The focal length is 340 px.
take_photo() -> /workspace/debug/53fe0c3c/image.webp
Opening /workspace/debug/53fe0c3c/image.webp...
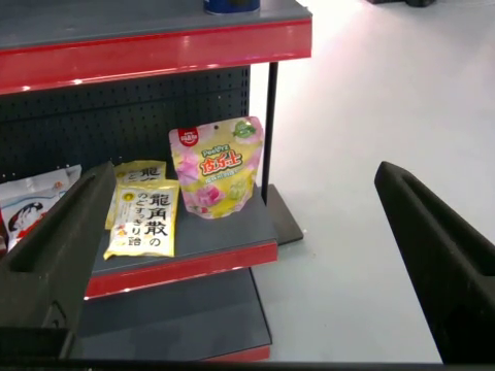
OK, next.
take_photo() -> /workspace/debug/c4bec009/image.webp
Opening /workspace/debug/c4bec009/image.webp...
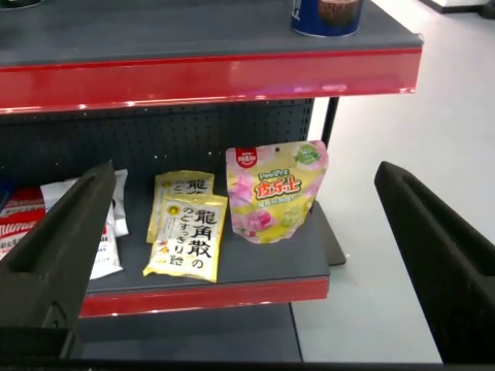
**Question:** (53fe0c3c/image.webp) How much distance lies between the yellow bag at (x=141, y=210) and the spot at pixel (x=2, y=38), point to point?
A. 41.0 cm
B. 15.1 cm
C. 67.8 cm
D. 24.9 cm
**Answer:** A.

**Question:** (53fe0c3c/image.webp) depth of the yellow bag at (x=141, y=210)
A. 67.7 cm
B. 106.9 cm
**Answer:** A.

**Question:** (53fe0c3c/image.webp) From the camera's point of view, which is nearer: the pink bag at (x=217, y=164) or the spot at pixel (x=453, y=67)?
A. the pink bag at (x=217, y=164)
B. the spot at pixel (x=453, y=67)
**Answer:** A.

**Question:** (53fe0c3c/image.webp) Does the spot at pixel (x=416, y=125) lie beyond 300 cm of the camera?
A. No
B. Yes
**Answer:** A.

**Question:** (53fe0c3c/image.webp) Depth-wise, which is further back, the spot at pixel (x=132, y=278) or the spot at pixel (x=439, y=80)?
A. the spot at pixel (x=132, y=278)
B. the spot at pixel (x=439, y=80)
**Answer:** B.

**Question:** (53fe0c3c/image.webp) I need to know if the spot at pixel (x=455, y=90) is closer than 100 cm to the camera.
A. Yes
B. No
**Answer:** B.

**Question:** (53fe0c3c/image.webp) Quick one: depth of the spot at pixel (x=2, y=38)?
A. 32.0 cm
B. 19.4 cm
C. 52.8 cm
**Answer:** A.

